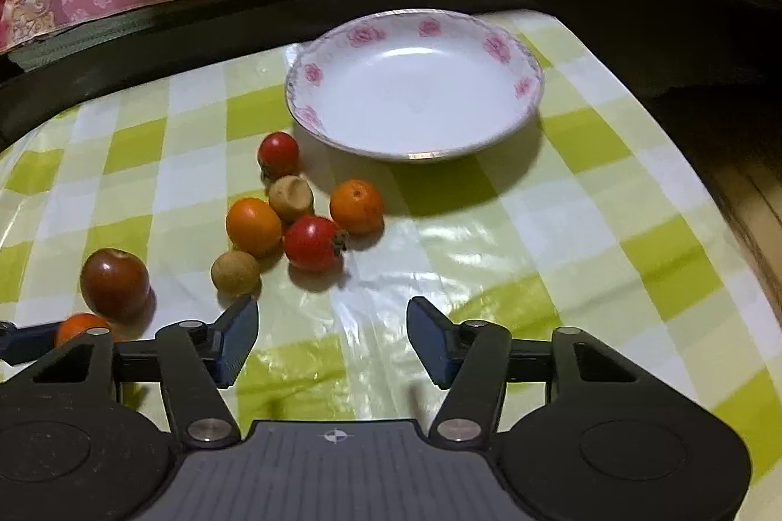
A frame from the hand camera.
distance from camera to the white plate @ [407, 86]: 321 mm
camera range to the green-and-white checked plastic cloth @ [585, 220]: 224 mm
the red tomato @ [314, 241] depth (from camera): 223 mm
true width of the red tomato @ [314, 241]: 34 mm
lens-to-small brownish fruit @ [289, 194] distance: 250 mm
